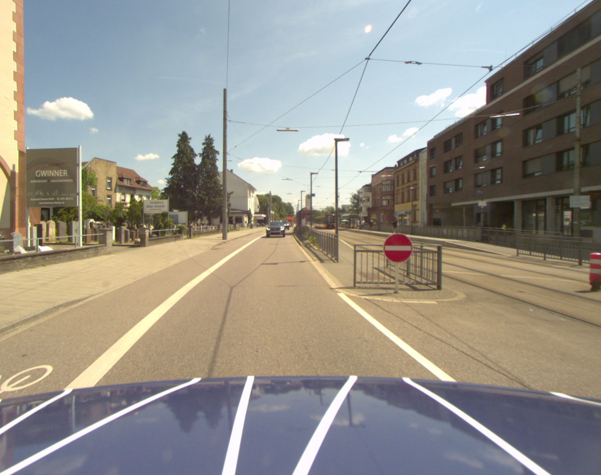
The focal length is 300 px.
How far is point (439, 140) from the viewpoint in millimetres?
48538

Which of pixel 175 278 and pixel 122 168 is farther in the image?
pixel 122 168

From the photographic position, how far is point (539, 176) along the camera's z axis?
99.2 feet

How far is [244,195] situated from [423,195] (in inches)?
1425

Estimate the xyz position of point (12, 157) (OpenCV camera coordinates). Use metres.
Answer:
(-10.90, -2.98, 9.63)

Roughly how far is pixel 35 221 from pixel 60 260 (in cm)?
359

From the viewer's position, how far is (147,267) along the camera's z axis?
10.1 meters

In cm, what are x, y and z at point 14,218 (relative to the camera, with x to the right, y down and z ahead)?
(-1094, -71, 985)

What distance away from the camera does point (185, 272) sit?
9.56 metres

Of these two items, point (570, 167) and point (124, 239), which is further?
point (570, 167)

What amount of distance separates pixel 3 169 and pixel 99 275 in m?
6.11

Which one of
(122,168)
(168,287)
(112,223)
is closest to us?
(168,287)

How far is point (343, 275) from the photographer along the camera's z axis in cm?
916

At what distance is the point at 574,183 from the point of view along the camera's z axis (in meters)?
22.8

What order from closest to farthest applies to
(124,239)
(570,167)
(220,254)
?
(220,254) → (124,239) → (570,167)

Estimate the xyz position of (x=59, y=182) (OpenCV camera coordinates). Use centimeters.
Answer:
(-902, -202, 986)

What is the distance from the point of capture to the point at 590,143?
2561cm

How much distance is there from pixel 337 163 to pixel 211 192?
3749 cm

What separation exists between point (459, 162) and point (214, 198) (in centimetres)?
3451

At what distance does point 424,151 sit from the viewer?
179ft

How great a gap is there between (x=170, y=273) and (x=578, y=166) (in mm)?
26075

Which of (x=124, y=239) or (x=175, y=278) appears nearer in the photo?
(x=175, y=278)

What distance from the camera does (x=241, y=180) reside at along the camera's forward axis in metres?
68.8
